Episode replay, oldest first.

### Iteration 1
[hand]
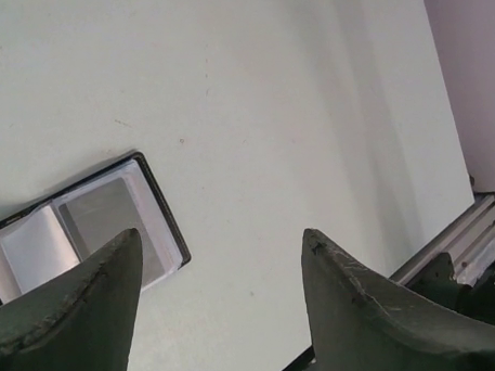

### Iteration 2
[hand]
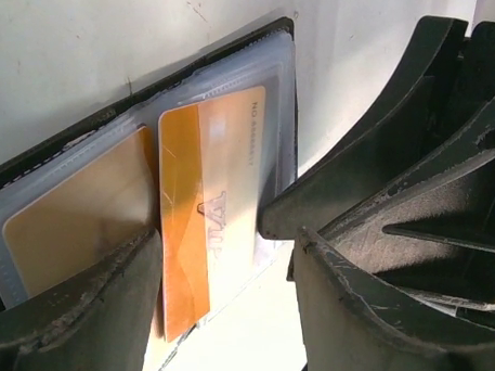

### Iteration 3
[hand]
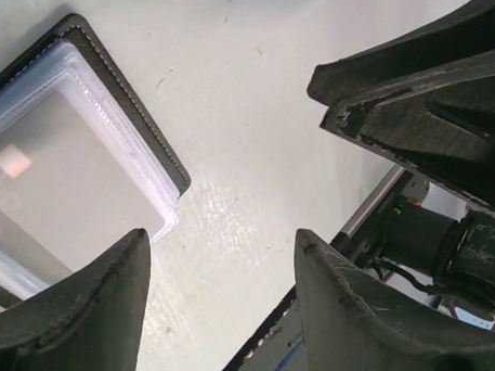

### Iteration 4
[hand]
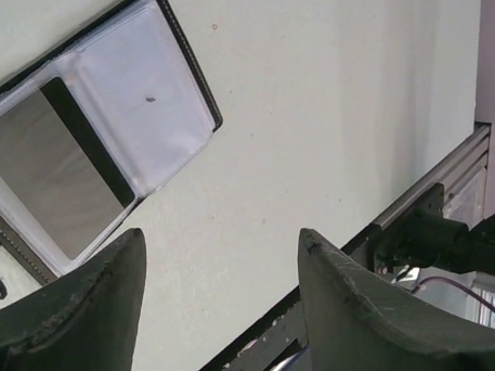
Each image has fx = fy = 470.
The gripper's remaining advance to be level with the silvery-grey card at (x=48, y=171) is 8 cm.
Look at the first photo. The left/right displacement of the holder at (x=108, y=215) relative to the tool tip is 9 cm to the left.
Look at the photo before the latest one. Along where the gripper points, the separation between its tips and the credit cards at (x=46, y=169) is 4 cm.
